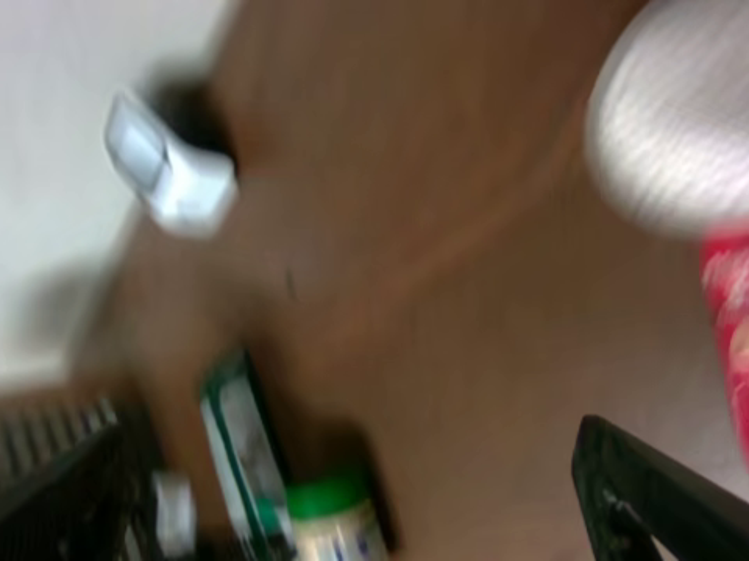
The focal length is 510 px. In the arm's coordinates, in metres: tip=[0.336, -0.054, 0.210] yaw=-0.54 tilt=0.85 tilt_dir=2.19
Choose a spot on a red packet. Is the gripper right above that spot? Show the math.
Red packet: pixel (746, 259)
Spot straight below the gripper: (672, 311)
Error right in the picture ≈ 0.028 m
Error up in the picture ≈ 0.029 m
Picture right, in the arm's axes = (cos(yaw), sin(yaw)) = (cos(-0.54), sin(-0.54)) = (0.858, -0.514)
Picture up, in the arm's axes = (-sin(yaw), cos(yaw)) = (0.514, 0.858)
Move = error right × picture right + error up × picture up = 0.028 × (0.858, -0.514) + 0.029 × (0.514, 0.858) = (0.039, 0.010) m
New position = tip + move = (0.336, -0.054) + (0.039, 0.010) = (0.375, -0.044) m
Length of the move = √(0.039² + 0.010²) = 0.040 m
Lined up (within 0.02 m)? 0.040 ≥ 0.02, so no
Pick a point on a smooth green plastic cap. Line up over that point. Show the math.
Smooth green plastic cap: pixel (330, 496)
Spot straight below the gripper: (672, 311)
Error right in the picture ≈ -0.211 m
Error up in the picture ≈ -0.172 m
Picture right, in the arm's axes = (cos(yaw), sin(yaw)) = (cos(-0.54), sin(-0.54)) = (0.858, -0.514)
Picture up, in the arm's axes = (-sin(yaw), cos(yaw)) = (0.514, 0.858)
Move = error right × picture right + error up × picture up = -0.211 × (0.858, -0.514) + (-0.172) × (0.514, 0.858) = (-0.269, -0.039) m
New position = tip + move = (0.336, -0.054) + (-0.269, -0.039) = (0.067, -0.093) m
Length of the move = √((-0.269)² + (-0.039)²) = 0.272 m
Lined up before moving (within 0.02 m)? 0.272 ≥ 0.02, so no
